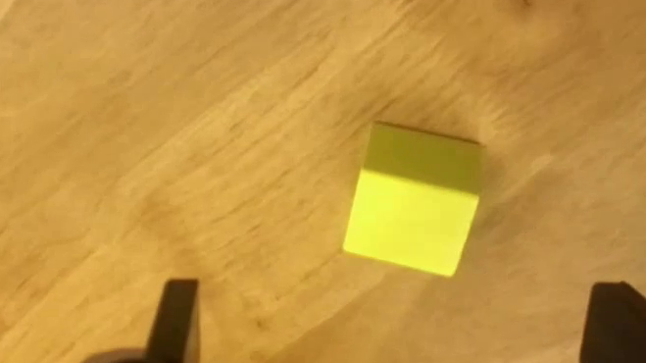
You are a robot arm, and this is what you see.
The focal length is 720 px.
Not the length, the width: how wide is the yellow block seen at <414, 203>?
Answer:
Roughly 3.5 centimeters.
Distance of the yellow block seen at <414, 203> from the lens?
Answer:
Roughly 21.2 centimeters.
